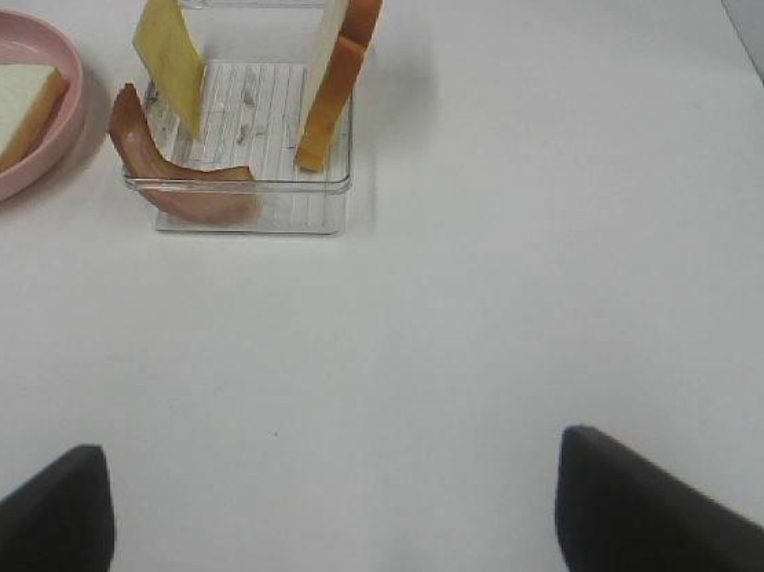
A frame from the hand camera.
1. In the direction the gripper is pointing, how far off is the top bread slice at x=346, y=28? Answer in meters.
Roughly 0.303 metres.
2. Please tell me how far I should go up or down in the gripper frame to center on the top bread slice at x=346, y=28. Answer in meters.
0.079 metres up.
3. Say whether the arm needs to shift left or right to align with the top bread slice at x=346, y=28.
Right.
